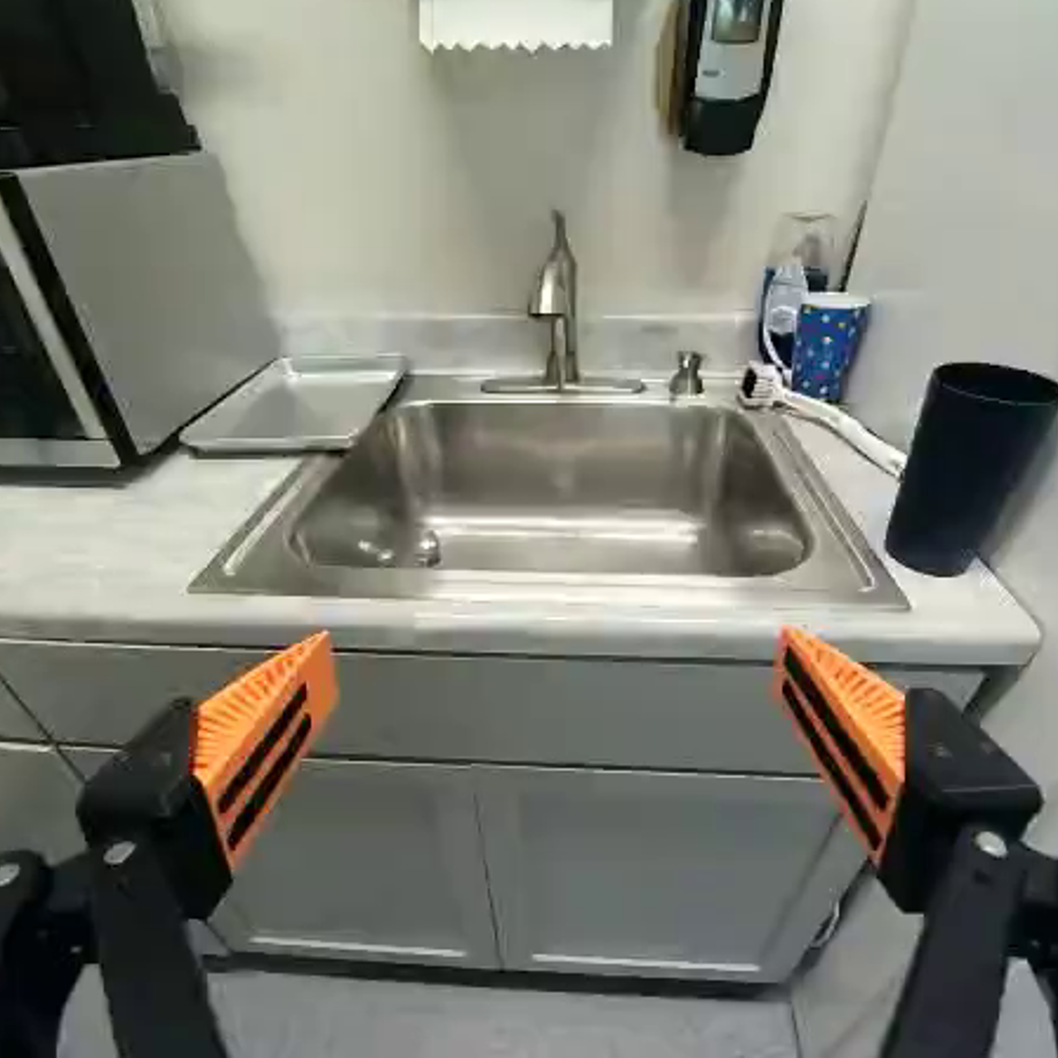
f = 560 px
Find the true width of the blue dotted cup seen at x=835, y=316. 3.2 inches
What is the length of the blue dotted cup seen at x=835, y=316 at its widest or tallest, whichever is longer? 5.5 inches
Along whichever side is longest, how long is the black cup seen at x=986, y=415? 7.2 inches
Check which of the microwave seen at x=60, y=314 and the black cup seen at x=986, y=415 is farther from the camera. The microwave
